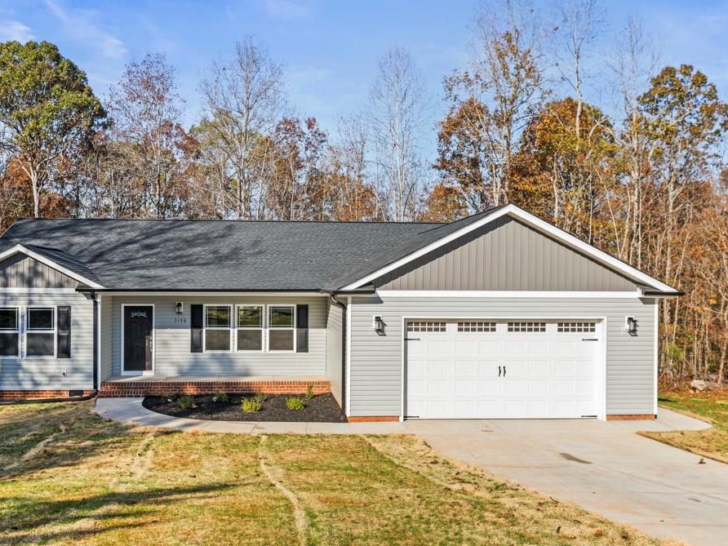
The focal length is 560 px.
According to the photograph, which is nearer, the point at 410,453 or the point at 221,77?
the point at 410,453

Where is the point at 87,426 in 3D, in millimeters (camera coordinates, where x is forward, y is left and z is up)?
(10713, 5626, -3126)

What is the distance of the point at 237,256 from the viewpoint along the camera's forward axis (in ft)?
53.5

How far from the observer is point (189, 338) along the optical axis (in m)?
14.8

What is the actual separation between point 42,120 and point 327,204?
16.4 metres

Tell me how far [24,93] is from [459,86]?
2323cm

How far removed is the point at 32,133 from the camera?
95.5 ft

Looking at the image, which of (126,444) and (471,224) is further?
(471,224)

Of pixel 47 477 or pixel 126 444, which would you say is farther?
pixel 126 444

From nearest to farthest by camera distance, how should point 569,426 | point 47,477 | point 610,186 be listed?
1. point 47,477
2. point 569,426
3. point 610,186

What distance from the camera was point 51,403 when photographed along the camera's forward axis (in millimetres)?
12833

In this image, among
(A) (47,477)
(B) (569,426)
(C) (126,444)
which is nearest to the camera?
(A) (47,477)

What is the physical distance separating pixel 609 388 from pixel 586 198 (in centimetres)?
1416

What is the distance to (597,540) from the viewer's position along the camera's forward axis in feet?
19.6

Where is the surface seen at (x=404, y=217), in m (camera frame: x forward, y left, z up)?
(28.55, -1.94, 2.75)

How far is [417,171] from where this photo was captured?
1126 inches

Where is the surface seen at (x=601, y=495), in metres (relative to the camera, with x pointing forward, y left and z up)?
(7.68, -3.14, -2.98)

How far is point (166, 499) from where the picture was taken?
6.63m

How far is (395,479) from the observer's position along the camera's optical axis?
796 cm

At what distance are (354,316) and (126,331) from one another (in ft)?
22.8

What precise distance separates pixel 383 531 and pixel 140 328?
11009 millimetres

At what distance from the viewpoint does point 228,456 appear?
8.96 meters

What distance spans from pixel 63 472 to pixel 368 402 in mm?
6139
